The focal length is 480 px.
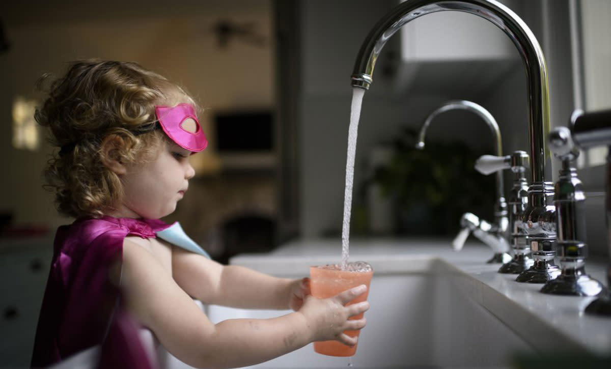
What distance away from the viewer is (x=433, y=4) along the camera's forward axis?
0.72m

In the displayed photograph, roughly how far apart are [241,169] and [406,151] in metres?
5.70

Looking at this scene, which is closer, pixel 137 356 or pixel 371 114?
pixel 137 356

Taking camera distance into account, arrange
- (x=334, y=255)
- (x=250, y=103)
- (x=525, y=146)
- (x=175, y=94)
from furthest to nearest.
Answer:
(x=250, y=103) → (x=525, y=146) → (x=334, y=255) → (x=175, y=94)

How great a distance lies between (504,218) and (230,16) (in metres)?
5.13

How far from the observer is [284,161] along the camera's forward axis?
2.75 meters

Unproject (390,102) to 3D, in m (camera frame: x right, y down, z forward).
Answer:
(0.43, -0.42, 2.42)

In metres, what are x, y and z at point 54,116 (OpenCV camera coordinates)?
(-0.44, -0.12, 0.83)

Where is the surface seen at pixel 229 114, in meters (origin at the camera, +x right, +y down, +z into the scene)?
(-1.15, -1.07, 7.27)

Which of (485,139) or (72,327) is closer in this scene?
(72,327)

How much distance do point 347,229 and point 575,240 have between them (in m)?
0.30

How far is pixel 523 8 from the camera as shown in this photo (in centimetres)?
144

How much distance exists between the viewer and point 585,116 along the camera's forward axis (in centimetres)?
48

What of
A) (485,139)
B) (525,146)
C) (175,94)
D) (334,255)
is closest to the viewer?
(175,94)

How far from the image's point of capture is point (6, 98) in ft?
14.6

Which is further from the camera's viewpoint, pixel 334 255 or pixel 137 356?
pixel 334 255

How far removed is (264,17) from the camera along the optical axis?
568 cm

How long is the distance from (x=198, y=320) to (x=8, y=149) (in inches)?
179

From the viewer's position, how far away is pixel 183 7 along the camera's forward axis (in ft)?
15.9

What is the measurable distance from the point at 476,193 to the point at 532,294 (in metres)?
1.28

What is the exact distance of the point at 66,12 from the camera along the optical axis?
186 inches

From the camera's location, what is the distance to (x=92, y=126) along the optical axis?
2.60ft

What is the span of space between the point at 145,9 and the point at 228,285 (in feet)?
14.9
